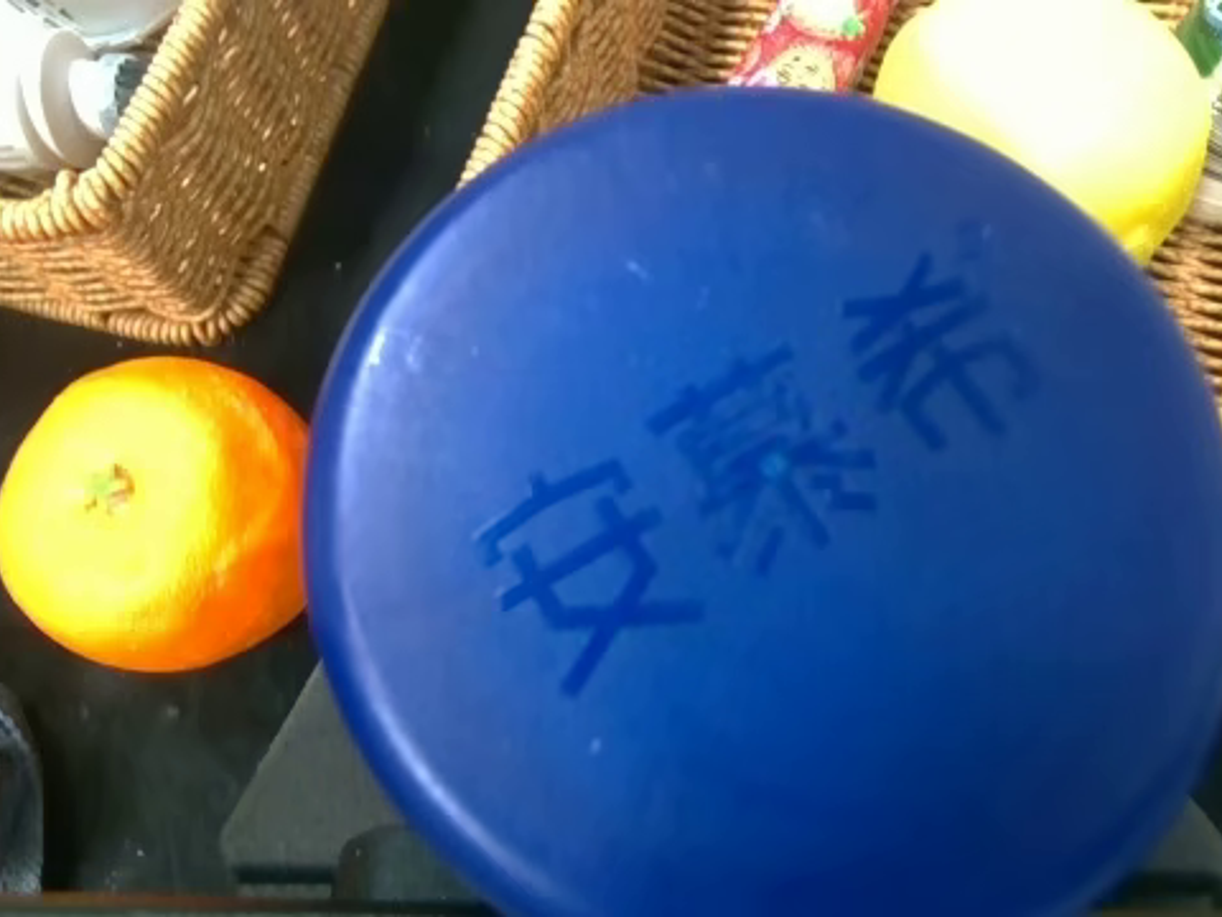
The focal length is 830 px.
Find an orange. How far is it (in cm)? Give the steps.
Pixel: (146, 518)
Edges: (147, 671), (151, 360)
Apparent size = sqrt((151 - 147)^2 + (671 - 360)^2) = 311 px
Actual size: about 7.0 cm
Distance from the camera = focal length * actual size / apparent size = 830 * 7.0 / 311 = 18.7 cm
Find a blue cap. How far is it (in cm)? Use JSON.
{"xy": [640, 714], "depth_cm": 5.3}
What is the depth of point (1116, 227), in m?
0.177
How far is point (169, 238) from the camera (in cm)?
20.7
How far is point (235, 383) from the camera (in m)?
0.192
